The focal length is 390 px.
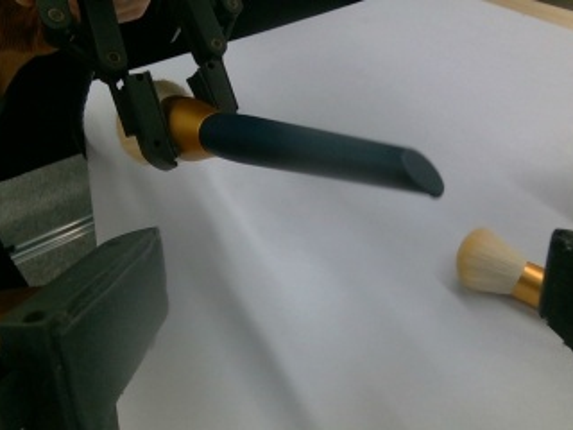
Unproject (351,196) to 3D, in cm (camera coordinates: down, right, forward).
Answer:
(-1.3, 4.6, 26.9)

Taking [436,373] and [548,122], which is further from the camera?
[548,122]

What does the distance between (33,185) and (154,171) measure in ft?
5.008

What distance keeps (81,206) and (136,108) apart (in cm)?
143.1

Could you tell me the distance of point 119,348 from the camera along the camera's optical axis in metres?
0.071

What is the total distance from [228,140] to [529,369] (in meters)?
0.167

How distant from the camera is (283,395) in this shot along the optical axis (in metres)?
0.185

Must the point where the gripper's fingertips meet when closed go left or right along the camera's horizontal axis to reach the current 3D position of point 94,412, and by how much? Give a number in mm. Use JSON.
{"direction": "left", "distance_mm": 48}

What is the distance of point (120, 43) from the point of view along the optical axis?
159mm

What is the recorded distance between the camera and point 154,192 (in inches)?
12.18

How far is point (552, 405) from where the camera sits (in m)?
0.158

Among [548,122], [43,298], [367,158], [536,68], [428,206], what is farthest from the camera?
[536,68]

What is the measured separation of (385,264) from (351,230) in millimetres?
34

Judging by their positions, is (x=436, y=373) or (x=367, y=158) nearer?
(x=367, y=158)

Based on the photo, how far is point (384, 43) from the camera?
1.420 ft

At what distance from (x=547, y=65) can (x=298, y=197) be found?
0.279 meters

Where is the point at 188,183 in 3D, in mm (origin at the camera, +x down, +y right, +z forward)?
(-25, -75, 311)

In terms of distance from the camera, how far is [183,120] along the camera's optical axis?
15.9 cm

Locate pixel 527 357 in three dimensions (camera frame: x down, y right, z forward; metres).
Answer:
(0.067, 0.113, 0.174)

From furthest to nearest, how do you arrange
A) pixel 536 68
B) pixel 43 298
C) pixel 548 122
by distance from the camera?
pixel 536 68 > pixel 548 122 > pixel 43 298

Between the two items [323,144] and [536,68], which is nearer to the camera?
[323,144]

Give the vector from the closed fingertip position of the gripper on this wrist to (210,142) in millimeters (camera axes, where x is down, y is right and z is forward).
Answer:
(-32, -45, 31)

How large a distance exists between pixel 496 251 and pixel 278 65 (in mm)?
330

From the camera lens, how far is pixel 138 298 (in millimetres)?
78

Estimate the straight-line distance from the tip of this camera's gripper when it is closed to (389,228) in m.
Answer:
0.141

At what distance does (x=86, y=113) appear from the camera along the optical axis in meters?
0.423

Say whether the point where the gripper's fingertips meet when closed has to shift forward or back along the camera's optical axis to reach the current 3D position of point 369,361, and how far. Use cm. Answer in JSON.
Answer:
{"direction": "forward", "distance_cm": 7.6}
